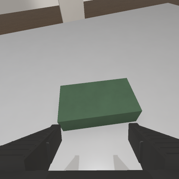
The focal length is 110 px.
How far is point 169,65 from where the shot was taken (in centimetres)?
41.6

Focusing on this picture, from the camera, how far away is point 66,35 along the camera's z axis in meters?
0.636

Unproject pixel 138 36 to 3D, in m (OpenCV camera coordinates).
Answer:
(0.256, -0.277, 0.578)

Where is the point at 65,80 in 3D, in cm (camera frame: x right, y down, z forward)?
(-8.7, -3.2, 39.7)

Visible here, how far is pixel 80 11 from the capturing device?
124.6cm

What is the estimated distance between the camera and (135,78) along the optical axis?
1.256 ft

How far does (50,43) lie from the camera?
1.910 feet

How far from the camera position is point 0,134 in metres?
0.283

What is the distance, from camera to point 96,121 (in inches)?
10.09

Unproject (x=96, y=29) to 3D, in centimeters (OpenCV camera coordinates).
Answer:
(4.6, -36.1, 66.7)

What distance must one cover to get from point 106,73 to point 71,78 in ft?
0.429

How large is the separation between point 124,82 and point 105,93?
0.063m

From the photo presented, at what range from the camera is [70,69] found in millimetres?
435

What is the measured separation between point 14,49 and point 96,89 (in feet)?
1.713

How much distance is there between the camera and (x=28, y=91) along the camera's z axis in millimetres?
373

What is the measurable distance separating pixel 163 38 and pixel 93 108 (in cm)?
55.3
